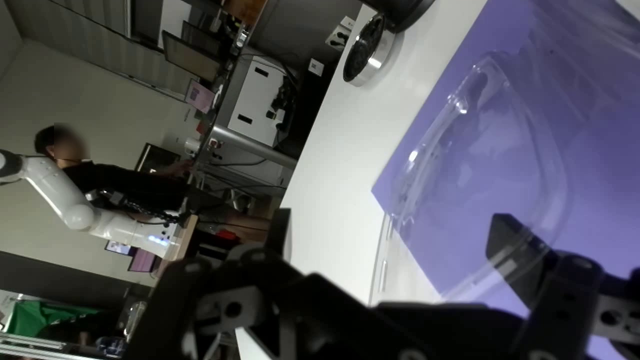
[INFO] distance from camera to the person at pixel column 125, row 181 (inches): 60.1
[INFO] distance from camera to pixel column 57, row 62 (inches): 148.9
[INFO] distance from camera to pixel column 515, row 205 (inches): 8.9
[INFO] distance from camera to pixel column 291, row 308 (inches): 3.5
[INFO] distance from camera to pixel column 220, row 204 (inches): 64.9
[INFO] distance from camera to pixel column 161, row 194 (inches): 60.1
